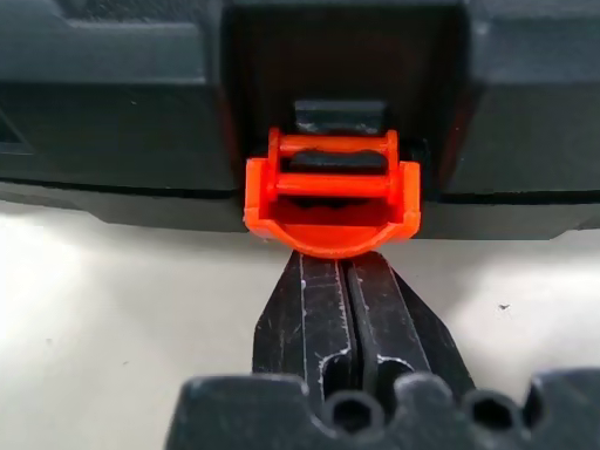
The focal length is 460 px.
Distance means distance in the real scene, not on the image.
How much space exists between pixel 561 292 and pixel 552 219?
2.6 cm

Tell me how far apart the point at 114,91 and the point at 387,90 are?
38 mm

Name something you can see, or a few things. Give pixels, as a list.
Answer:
- orange latch [329, 198]

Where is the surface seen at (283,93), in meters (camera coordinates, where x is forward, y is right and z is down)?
(0.070, -0.002, -0.019)

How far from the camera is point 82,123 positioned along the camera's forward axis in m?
0.066

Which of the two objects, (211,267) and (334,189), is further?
(211,267)

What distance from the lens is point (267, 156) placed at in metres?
0.077

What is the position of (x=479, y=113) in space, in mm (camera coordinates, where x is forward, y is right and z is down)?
(62, 24, -15)

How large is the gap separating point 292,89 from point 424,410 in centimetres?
4.7

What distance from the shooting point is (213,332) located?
0.110m

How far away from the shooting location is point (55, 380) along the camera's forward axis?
10.9cm

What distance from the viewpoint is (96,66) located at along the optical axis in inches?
2.37

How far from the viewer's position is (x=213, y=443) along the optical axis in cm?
4.5

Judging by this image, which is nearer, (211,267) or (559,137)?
(559,137)

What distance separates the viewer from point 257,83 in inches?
2.67

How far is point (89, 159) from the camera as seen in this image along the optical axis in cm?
7.2

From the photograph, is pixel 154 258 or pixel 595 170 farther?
pixel 154 258

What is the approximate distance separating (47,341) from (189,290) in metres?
0.037
